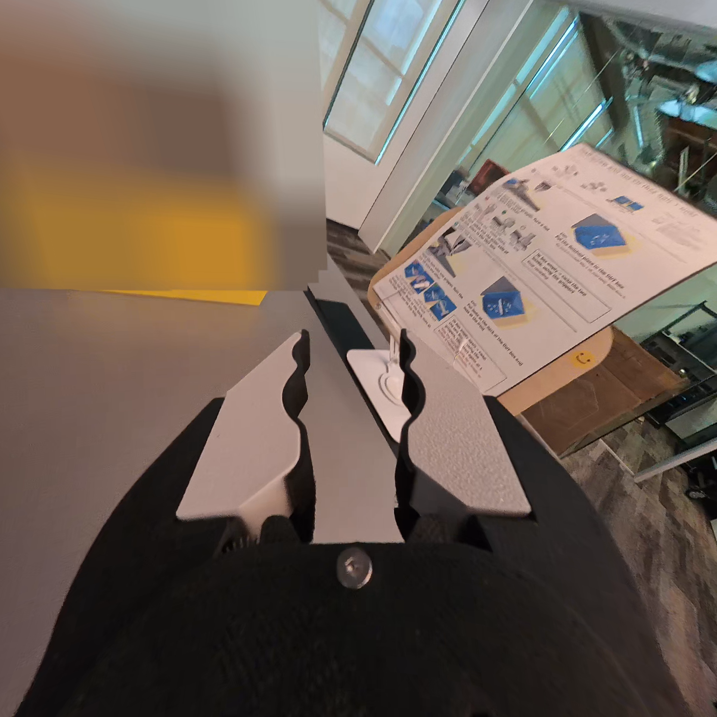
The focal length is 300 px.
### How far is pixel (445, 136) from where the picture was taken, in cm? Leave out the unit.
286.1

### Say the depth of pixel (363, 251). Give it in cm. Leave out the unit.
345.7

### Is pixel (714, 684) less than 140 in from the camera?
yes

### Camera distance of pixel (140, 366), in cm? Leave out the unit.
38.2

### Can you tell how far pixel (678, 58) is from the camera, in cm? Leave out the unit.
245.9

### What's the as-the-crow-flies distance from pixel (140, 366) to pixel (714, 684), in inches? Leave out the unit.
118.9

